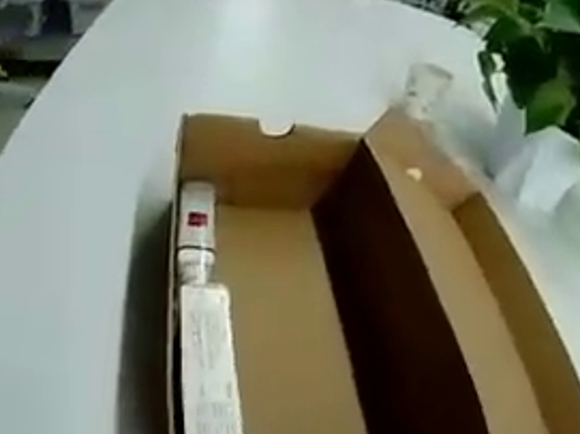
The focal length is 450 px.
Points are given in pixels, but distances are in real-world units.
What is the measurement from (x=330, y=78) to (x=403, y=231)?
47.1 centimetres

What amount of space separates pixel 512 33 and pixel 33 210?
0.551m

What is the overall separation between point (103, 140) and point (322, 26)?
674 mm

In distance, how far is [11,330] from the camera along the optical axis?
10.11 inches

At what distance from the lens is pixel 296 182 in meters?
0.401

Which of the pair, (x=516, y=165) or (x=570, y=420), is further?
(x=516, y=165)

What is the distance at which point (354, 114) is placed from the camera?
62.4cm

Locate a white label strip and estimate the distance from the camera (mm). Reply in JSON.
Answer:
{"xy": [208, 366], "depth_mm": 210}

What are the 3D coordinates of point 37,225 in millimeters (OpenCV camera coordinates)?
(-208, 2, 332)

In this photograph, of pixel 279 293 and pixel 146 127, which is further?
pixel 146 127

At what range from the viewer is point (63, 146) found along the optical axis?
41.7 centimetres

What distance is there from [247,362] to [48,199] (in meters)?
0.227

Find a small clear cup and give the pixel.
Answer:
[426, 84]

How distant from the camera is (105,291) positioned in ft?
0.993

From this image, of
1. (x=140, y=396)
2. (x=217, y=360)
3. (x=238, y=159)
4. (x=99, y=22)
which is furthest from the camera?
(x=99, y=22)

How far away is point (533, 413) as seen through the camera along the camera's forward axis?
0.296 metres

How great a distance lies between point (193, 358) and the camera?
0.693ft

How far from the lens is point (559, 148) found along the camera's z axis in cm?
50.5

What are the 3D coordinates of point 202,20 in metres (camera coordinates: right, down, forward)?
(-0.165, -0.385, 0.805)
